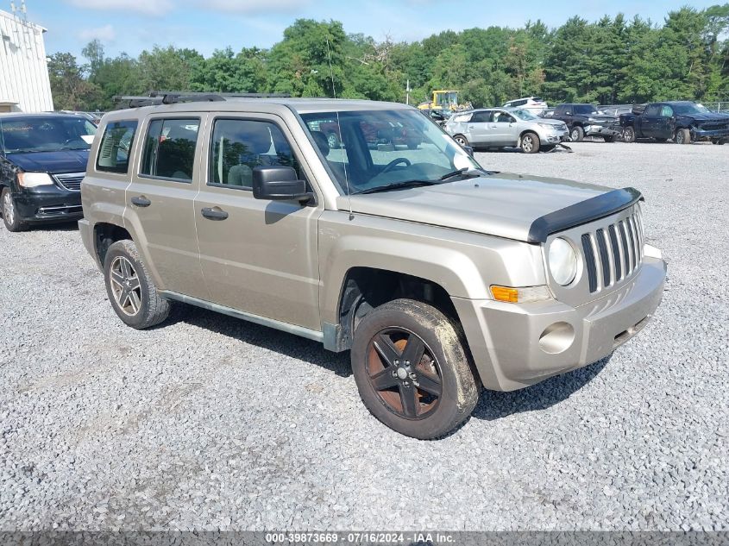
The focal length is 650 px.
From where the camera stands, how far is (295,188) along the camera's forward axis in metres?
3.91

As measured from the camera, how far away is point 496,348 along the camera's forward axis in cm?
336

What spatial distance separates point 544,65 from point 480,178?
81.4 m

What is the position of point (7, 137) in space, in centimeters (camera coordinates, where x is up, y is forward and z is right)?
(229, 1100, -604)

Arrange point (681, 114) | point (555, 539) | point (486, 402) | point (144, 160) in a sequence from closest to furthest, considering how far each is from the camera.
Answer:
point (555, 539), point (486, 402), point (144, 160), point (681, 114)

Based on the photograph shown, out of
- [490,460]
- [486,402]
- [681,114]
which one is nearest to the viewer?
[490,460]

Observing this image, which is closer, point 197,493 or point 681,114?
point 197,493

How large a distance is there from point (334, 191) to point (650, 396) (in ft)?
7.99

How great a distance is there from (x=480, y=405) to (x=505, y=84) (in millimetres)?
77767

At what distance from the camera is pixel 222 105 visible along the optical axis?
15.5ft

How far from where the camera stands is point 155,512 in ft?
10.5

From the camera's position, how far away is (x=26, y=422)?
417 centimetres

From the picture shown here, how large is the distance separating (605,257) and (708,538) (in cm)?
148

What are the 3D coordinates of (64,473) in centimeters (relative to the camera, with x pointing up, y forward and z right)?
(-110, 357, -165)

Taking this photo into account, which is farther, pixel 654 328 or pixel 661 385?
pixel 654 328

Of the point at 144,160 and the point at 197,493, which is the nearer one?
the point at 197,493

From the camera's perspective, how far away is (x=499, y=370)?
3418 millimetres

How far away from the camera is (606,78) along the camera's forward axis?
2756 inches

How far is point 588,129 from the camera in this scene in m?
29.3

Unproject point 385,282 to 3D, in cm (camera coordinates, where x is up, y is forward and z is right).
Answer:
(-6, 419, 13)

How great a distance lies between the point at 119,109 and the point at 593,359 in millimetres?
4908

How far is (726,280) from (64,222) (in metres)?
10.3

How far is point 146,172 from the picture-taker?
208 inches
